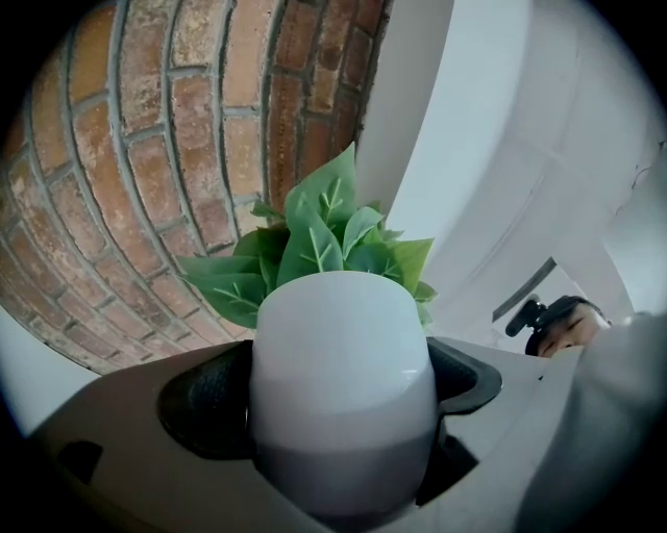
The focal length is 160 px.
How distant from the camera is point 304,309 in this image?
69mm

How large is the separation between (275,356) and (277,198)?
254 millimetres

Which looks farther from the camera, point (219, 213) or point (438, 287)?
point (438, 287)

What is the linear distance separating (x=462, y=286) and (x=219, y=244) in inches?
90.85

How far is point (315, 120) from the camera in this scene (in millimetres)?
193

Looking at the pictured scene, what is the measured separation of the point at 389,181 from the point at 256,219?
22.3cm

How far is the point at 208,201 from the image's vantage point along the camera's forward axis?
0.572 ft

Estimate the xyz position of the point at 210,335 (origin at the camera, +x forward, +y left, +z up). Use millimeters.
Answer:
(322, 328, -178)

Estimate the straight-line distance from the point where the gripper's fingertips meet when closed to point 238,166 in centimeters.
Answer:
24.7

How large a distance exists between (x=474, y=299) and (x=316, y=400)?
7.723 feet

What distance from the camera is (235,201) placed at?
202 mm

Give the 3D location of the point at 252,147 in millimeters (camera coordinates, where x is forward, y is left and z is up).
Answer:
(169, 115, 162)

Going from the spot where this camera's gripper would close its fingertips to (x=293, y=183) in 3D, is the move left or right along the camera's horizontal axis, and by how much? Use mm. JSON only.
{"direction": "left", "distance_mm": 84}

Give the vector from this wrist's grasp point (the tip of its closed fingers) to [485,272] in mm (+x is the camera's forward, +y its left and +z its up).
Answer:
(1308, -1671, -12)

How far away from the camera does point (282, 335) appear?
66 mm

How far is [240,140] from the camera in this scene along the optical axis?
152 millimetres

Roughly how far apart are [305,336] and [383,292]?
0.04 m

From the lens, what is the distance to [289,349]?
0.203 ft

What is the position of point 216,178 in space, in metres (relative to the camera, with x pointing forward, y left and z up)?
(0.163, 0.161, 0.117)

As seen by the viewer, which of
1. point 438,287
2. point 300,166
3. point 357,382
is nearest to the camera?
point 357,382

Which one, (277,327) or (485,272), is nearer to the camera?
(277,327)

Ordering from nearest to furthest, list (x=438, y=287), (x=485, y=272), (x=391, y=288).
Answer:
(x=391, y=288)
(x=485, y=272)
(x=438, y=287)

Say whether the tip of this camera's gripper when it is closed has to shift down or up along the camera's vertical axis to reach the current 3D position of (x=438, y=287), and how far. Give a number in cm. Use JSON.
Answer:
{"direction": "down", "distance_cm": 24.0}

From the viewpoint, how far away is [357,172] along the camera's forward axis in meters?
0.26

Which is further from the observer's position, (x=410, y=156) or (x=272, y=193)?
(x=272, y=193)

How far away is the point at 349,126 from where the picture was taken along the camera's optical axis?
0.23 meters

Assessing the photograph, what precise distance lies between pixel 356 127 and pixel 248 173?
0.688 ft
